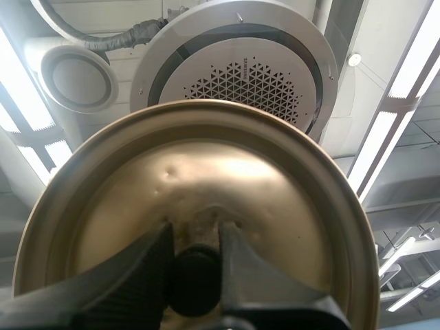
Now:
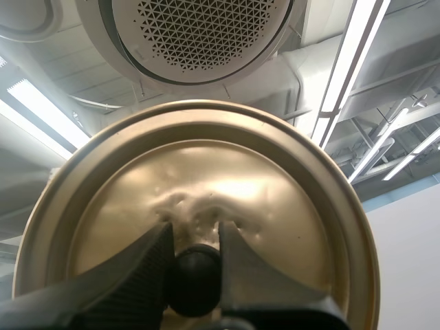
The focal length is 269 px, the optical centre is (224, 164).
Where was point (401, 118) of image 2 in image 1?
[408, 246]
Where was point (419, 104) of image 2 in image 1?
[426, 235]
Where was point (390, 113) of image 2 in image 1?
[396, 239]
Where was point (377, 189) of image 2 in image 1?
[380, 319]
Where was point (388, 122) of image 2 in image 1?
[394, 247]
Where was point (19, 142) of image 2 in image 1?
[32, 191]
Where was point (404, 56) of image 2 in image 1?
[410, 187]
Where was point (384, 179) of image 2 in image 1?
[389, 309]
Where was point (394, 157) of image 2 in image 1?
[401, 286]
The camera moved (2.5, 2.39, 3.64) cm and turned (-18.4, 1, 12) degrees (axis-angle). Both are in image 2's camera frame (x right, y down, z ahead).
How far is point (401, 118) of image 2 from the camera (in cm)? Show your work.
Match in image 1: (408, 246)
Lens distortion: small
Corrected for the turn = (408, 246) rotated by (18.4, -1, -12) degrees = (401, 120)
Shift in y = 120 - 118 = 2 px, too small to triangulate
Estimated depth: about 240.7 cm
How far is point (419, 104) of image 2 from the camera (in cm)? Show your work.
Match in image 1: (426, 235)
Lens distortion: small
Corrected for the turn = (426, 235) rotated by (18.4, -1, -12) degrees = (419, 105)
Shift in y = 105 - 104 = 1 px, too small to triangulate
Estimated depth: about 226.5 cm
